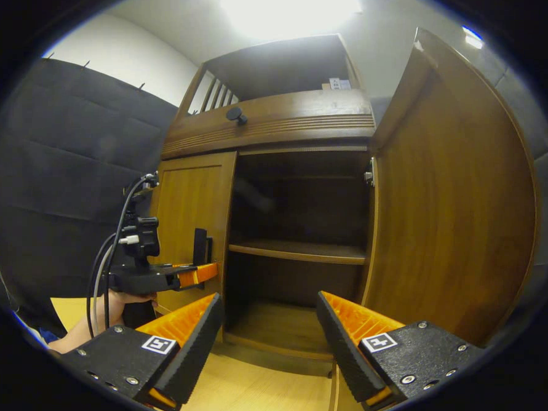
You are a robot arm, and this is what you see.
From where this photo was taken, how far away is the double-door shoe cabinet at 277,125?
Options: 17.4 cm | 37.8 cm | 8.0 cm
37.8 cm
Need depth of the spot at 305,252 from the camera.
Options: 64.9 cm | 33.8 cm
33.8 cm
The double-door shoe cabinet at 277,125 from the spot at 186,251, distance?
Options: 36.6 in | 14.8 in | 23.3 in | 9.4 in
14.8 in
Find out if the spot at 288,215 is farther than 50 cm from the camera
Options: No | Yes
Yes
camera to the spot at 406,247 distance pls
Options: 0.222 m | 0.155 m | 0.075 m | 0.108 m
0.155 m
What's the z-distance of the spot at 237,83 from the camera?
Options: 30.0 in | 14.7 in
30.0 in
